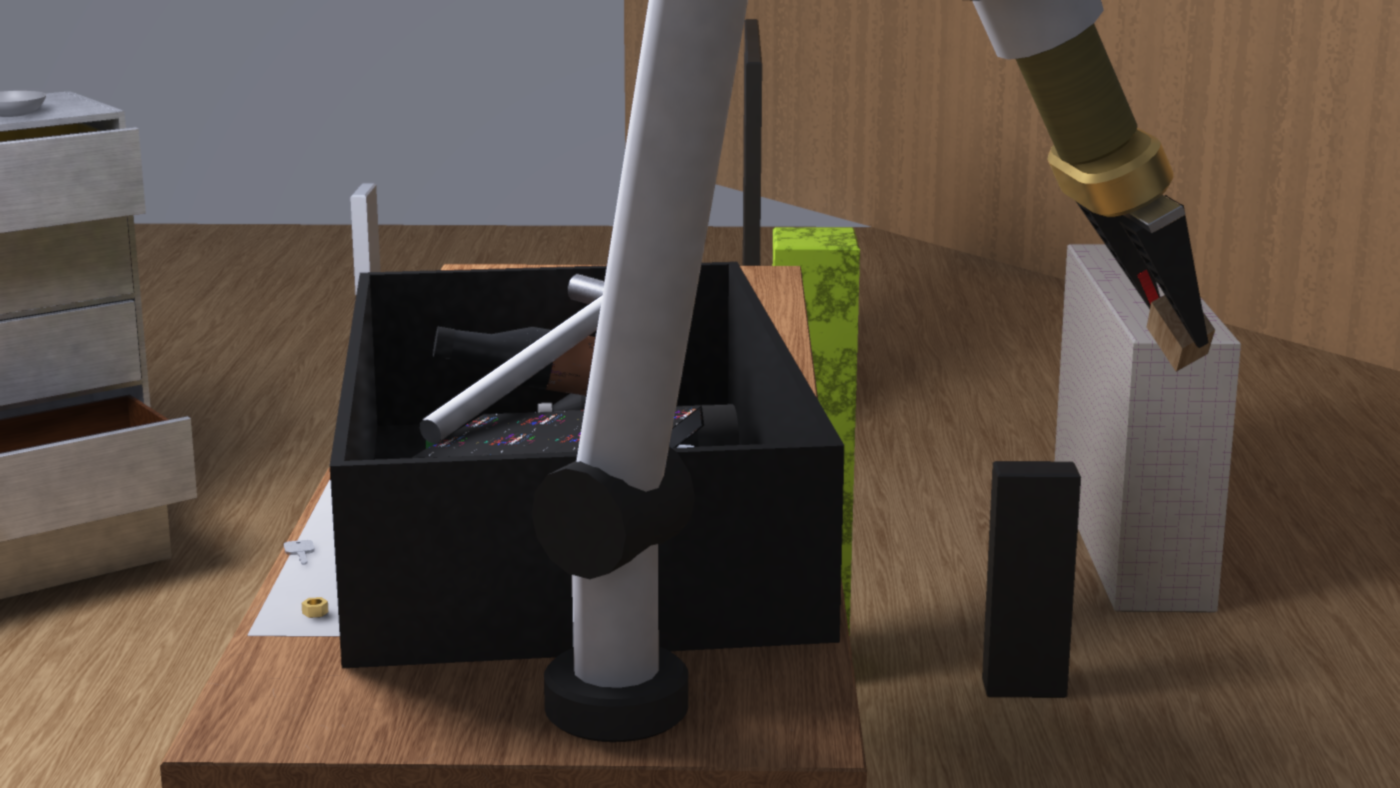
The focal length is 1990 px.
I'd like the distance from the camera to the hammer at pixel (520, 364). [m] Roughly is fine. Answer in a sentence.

It's roughly 1.9 m from the lens.

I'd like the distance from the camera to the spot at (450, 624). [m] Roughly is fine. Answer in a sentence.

It's roughly 1.6 m from the lens.

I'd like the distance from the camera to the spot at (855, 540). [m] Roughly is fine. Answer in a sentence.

It's roughly 3.8 m from the lens.

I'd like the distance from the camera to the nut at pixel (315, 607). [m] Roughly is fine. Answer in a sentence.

It's roughly 1.7 m from the lens.

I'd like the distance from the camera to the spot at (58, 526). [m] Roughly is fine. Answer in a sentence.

It's roughly 3.4 m from the lens.

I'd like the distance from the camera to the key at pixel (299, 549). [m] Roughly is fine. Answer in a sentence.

It's roughly 1.8 m from the lens.

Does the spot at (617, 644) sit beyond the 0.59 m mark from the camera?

yes

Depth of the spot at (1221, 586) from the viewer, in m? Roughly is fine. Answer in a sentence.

I'd say 3.6 m.

